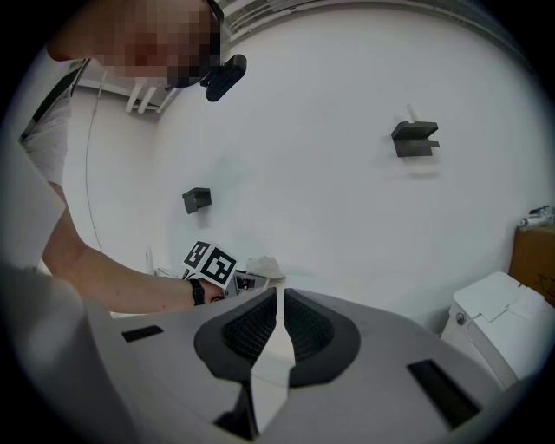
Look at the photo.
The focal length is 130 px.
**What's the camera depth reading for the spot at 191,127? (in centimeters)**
Approx. 85 centimetres

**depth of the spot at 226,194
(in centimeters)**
Approx. 74 centimetres

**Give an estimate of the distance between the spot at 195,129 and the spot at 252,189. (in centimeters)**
Approx. 83 centimetres

